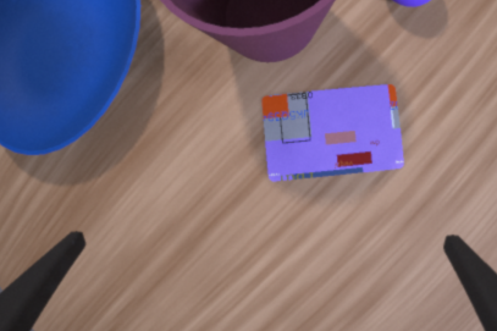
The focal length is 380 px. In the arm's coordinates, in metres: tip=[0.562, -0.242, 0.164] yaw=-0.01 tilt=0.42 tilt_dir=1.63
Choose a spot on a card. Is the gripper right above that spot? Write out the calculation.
Card: at (332, 132)
Going straight down, the gripper lands at: (283, 194)
Gap right in the image ~ 0.031 m
Gap up in the image ~ 0.038 m
Image right, in the arm's axes = (cos(yaw), sin(yaw)) = (cos(-0.01), sin(-0.01)) = (1.000, -0.010)
Image up, in the arm's axes = (-sin(yaw), cos(yaw)) = (0.010, 1.000)
Move = gap right * image right + gap up * image up = 0.031 * (1.000, -0.010) + 0.038 * (0.010, 1.000) = (0.031, 0.038) m
Goal = tip + move = (0.562, -0.242) + (0.031, 0.038) = (0.593, -0.204) m
Distance to move = sqrt(0.031**2 + 0.038**2) = 0.049 m
Lined up (within 0.02 m)? 0.049 >= 0.02, so no
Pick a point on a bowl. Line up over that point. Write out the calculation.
Bowl: at (54, 43)
Going straight down, the gripper lands at: (283, 194)
Gap right in the image ~ -0.175 m
Gap up in the image ~ 0.106 m
Image right, in the arm's axes = (cos(yaw), sin(yaw)) = (cos(-0.01), sin(-0.01)) = (1.000, -0.010)
Image up, in the arm's axes = (-sin(yaw), cos(yaw)) = (0.010, 1.000)
Move = gap right * image right + gap up * image up = -0.175 * (1.000, -0.010) + 0.106 * (0.010, 1.000) = (-0.174, 0.108) m
Goal = tip + move = (0.562, -0.242) + (-0.174, 0.108) = (0.388, -0.134) m
Distance to move = sqrt((-0.174)**2 + 0.108**2) = 0.205 m
Already lined up (within 0.02 m)? 0.205 >= 0.02, so no
